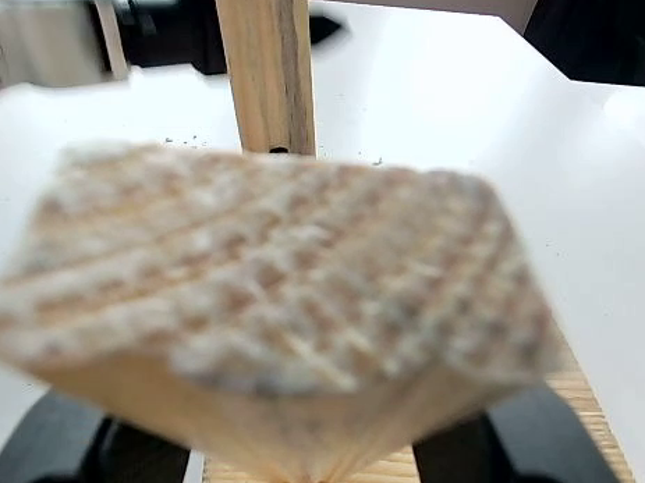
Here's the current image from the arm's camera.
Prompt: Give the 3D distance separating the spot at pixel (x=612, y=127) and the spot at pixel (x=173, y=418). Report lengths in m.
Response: approx. 0.654 metres

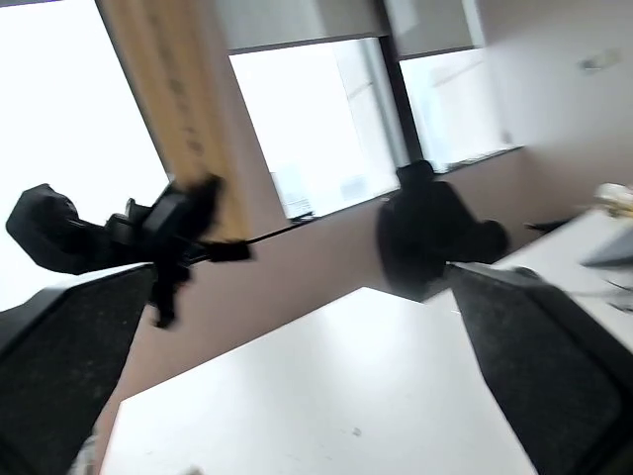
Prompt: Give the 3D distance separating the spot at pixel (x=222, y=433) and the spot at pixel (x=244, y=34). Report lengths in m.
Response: approx. 1.776 metres

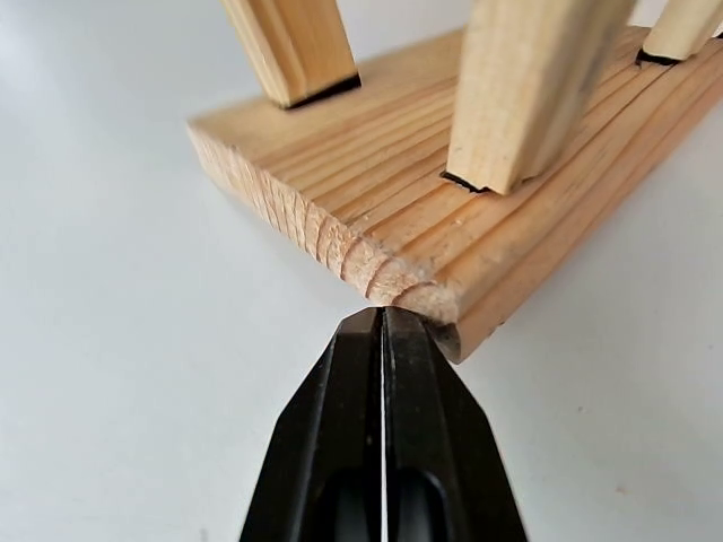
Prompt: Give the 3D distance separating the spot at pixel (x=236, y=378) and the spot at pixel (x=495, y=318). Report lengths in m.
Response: approx. 0.090 metres

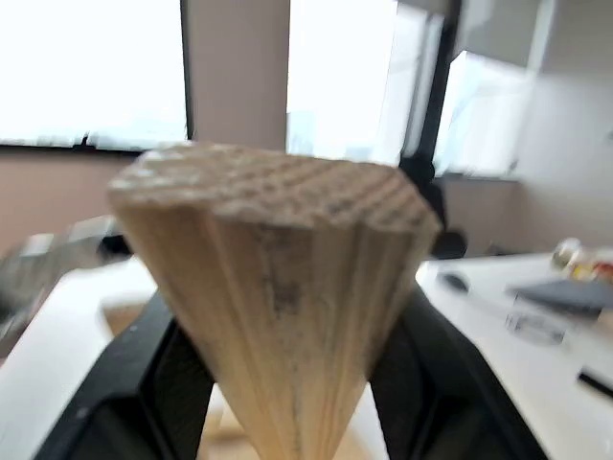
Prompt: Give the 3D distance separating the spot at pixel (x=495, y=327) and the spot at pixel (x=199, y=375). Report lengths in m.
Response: approx. 0.767 metres

